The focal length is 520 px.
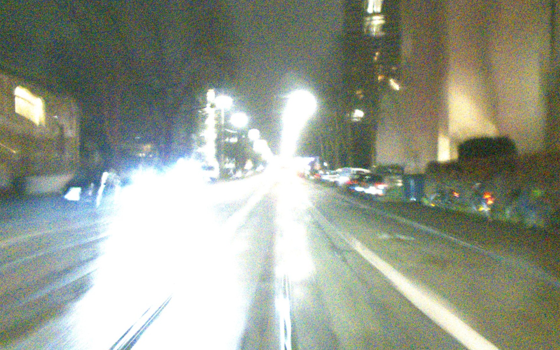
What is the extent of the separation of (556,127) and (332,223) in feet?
48.1

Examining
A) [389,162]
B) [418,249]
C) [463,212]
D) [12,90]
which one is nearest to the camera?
[418,249]

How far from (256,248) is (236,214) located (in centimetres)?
793

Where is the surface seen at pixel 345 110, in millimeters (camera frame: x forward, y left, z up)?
(38214, -4806, 4530)

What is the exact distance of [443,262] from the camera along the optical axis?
9.01 m

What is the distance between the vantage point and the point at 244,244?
408 inches

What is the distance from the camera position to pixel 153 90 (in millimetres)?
43615

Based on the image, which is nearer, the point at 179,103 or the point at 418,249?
the point at 418,249

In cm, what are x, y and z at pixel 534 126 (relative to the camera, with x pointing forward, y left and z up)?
(3018, -1491, 272)

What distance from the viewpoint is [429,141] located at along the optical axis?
172ft

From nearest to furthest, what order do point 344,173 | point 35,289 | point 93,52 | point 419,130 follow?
point 35,289, point 93,52, point 344,173, point 419,130

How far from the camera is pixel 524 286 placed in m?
7.11

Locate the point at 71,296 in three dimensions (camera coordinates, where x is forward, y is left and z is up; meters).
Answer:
(6.17, 2.45, -1.37)

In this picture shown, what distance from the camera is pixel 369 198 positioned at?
1078 inches

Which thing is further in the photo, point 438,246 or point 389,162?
point 389,162

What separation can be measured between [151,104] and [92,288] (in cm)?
3538

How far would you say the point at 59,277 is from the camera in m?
7.36

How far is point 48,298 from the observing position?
6.08 m

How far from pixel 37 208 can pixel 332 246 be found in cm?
1478

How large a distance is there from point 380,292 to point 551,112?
21.7 meters

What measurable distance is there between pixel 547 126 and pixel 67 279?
23.7 meters

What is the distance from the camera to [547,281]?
7.54m

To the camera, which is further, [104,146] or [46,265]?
[104,146]
